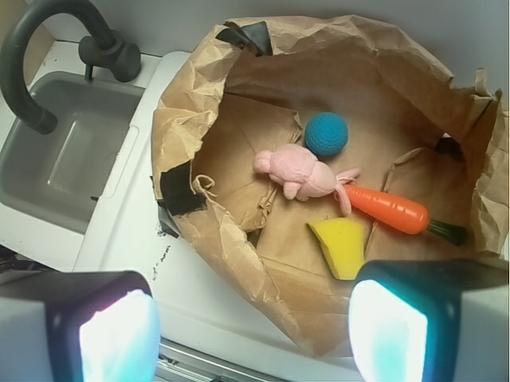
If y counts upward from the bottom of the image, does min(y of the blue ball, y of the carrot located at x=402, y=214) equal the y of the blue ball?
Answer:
no
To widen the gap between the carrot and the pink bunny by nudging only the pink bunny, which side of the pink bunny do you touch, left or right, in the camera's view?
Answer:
right
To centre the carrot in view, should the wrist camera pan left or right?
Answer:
right
